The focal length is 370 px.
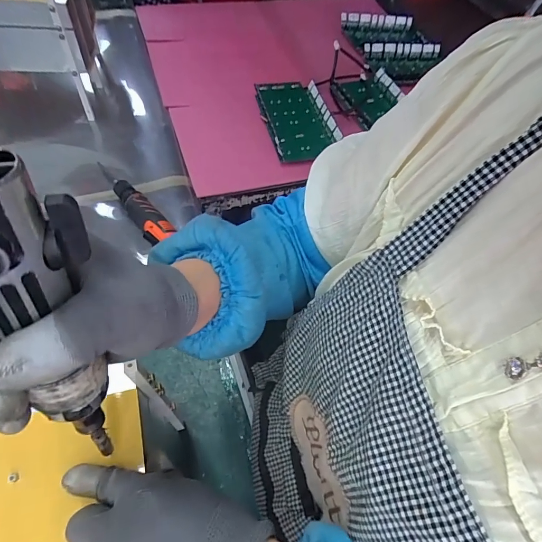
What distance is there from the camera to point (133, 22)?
1067 millimetres

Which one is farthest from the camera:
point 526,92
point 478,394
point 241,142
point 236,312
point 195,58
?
point 195,58

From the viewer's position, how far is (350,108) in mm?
912

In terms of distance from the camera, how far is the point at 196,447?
18.87 inches

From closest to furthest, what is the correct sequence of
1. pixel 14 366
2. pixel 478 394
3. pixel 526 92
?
pixel 14 366
pixel 478 394
pixel 526 92

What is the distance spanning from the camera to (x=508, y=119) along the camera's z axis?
207 millimetres

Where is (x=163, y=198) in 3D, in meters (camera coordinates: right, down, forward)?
(-0.204, -0.136, 0.700)

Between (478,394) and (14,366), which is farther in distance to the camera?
(478,394)

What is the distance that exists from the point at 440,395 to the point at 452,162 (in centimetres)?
13.8

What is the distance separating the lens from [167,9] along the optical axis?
3.519 ft

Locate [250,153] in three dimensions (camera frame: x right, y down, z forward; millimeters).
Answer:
(-46, -258, 817)

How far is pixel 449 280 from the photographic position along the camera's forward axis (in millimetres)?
210

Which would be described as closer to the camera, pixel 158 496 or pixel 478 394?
pixel 478 394

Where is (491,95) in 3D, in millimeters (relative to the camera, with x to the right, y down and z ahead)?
(128, -102, 216)

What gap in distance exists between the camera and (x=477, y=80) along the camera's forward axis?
22.3 centimetres

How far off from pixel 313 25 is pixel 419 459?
1.40 m

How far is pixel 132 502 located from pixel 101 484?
4.4cm

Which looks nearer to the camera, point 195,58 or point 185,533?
point 185,533

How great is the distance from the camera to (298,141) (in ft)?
2.70

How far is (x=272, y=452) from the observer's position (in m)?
0.38

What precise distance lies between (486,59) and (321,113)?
0.71m

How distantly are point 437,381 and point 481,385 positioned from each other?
2.5cm

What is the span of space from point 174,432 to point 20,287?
1.335 feet
